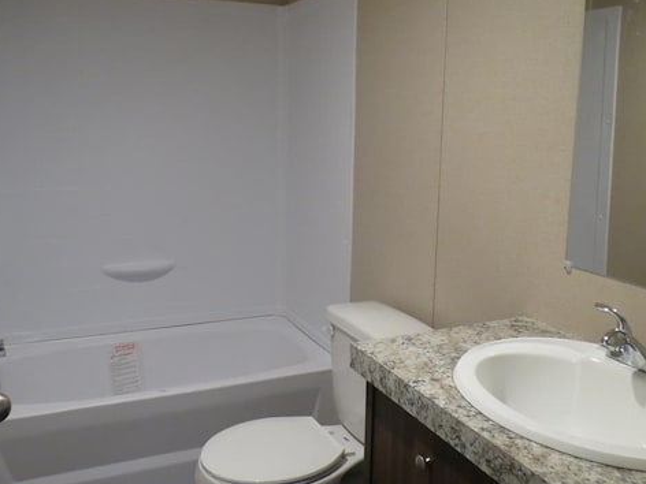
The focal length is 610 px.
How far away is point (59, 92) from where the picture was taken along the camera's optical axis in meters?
2.78

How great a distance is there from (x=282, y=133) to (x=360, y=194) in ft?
2.96

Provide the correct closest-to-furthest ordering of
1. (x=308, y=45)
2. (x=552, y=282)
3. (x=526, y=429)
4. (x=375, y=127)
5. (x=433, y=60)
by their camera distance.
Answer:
(x=526, y=429) < (x=552, y=282) < (x=433, y=60) < (x=375, y=127) < (x=308, y=45)

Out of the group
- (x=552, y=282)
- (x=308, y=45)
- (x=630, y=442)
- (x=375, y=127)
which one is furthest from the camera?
(x=308, y=45)

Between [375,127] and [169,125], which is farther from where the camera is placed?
[169,125]

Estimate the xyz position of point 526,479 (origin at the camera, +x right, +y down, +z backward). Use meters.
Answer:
(0.32, 0.37, -0.99)

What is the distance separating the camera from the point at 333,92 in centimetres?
270

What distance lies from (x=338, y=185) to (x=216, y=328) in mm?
1101

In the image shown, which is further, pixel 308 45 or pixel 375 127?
pixel 308 45

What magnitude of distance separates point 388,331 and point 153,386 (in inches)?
62.2

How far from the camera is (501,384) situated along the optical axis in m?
1.41

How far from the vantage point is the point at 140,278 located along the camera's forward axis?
3.09 metres

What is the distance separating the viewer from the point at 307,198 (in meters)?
3.04

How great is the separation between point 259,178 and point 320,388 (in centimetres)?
118

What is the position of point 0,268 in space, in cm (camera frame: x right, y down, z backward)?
(-152, 13, -281)

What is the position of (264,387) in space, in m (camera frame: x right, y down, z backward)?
(-0.25, 0.61, -2.58)

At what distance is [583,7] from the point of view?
147 centimetres

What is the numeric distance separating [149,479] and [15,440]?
0.56 meters

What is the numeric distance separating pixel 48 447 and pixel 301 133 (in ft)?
5.85

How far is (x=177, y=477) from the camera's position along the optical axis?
101 inches

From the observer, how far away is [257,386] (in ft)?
8.41

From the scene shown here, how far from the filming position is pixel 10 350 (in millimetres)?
2808

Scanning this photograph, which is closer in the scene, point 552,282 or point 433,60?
point 552,282
